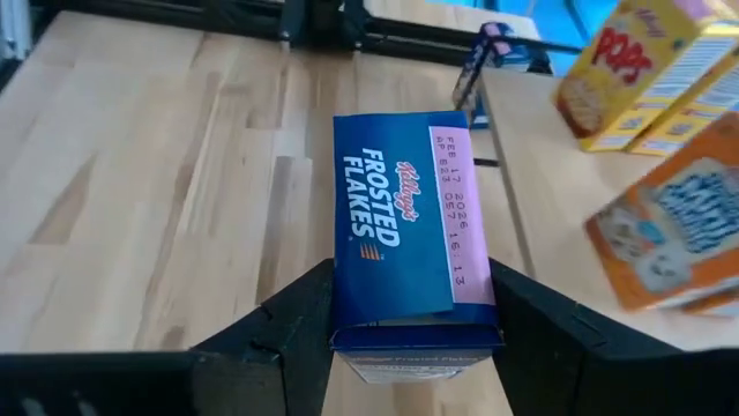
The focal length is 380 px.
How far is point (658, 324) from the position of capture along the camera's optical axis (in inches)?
10.08

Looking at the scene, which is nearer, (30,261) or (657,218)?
(657,218)

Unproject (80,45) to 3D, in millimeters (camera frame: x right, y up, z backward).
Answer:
(-394, 215, -492)

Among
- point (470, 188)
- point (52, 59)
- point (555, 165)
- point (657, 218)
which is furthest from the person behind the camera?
point (52, 59)

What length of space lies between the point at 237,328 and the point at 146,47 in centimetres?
58.7

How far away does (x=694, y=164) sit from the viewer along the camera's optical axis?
0.211 metres

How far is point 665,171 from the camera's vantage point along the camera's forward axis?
0.227m

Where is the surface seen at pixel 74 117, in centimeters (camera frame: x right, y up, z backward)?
(-35.3, 10.5, -43.3)

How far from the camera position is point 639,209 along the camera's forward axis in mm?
244

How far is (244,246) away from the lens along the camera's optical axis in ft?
1.273

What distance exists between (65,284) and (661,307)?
491 mm

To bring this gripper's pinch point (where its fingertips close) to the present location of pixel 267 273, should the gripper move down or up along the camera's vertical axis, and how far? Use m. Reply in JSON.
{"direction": "down", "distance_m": 0.048}

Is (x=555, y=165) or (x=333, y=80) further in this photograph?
(x=333, y=80)

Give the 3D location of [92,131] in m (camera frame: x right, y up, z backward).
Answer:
(-0.327, 0.088, -0.427)

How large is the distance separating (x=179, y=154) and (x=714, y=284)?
485mm

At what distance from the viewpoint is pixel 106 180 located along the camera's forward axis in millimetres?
398

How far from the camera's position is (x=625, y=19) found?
0.287 m

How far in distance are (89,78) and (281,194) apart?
0.296 meters

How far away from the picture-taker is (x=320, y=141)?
481mm

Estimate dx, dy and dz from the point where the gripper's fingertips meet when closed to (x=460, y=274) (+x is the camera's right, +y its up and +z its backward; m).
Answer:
(0.009, 0.003, 0.020)

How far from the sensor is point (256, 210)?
1.354 feet

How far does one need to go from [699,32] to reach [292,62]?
18.31 inches

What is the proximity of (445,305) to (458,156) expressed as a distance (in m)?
0.044

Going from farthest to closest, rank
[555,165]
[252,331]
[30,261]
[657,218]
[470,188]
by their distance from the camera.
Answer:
[30,261] → [555,165] → [657,218] → [470,188] → [252,331]

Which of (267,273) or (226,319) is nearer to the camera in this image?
(226,319)

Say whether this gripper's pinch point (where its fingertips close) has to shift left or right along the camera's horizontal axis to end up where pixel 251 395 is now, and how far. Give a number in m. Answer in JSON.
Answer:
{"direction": "left", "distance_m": 0.027}

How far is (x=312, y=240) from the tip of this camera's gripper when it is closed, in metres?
0.308
